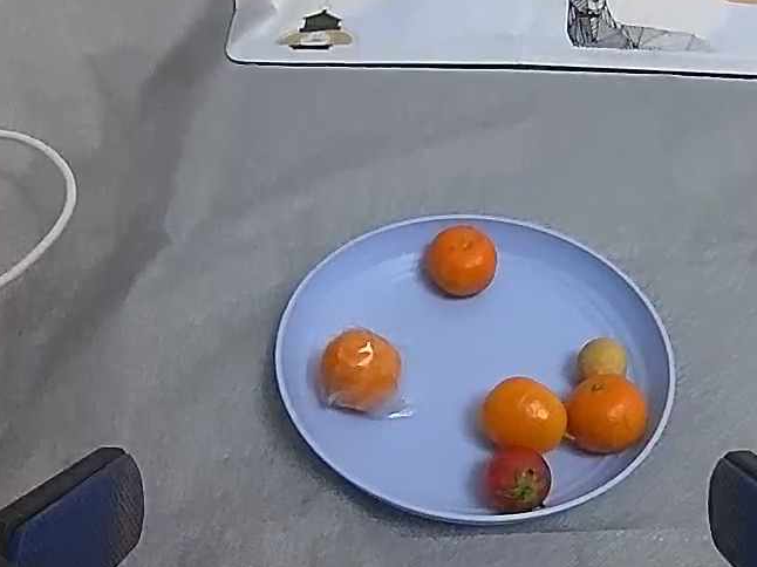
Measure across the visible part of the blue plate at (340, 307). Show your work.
Actual size ≈ 19.9 cm
Opposite edges: (273, 371), (675, 371)
Size in pixels = 675 − 273 = 402 px
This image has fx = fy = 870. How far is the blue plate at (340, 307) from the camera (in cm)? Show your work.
Depth = focal length × actual size / size in pixels = 870 × 19.9 / 402 = 43.1 cm
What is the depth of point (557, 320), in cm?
46.8
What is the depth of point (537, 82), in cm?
65.3
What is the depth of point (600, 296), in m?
0.472
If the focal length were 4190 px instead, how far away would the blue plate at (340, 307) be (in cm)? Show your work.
Depth = focal length × actual size / size in pixels = 4190 × 19.9 / 402 = 207.4 cm
